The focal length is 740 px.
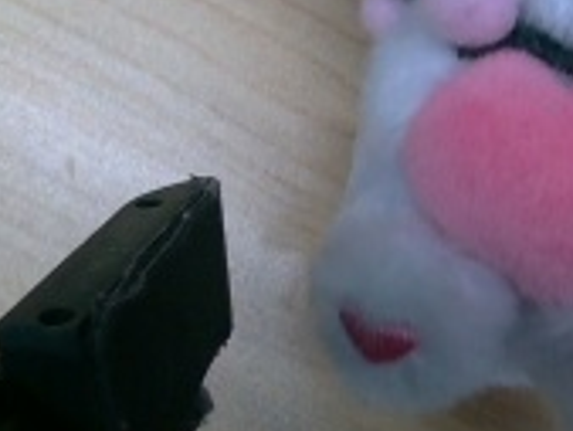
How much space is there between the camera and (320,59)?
0.400 ft

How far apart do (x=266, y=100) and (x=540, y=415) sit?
72mm

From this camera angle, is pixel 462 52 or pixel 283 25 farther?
pixel 283 25

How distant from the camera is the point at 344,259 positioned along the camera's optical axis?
0.258ft

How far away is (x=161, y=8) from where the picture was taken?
0.13m

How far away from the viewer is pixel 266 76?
0.408 ft

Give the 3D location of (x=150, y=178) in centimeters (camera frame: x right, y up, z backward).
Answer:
(-2.2, 0.6, -13.1)

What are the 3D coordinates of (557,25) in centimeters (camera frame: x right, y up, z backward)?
(2.9, 2.0, -7.4)

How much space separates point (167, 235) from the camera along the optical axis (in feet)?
0.28

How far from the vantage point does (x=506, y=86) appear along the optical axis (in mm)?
71

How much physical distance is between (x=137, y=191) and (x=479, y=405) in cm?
6.9

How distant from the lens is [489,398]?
0.12 m

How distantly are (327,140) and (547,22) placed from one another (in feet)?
0.18

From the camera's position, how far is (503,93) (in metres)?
0.07

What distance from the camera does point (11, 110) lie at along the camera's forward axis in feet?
0.44

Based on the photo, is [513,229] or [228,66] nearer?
[513,229]

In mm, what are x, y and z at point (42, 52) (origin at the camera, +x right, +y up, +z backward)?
(-40, 27, -132)

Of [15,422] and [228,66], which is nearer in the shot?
[15,422]
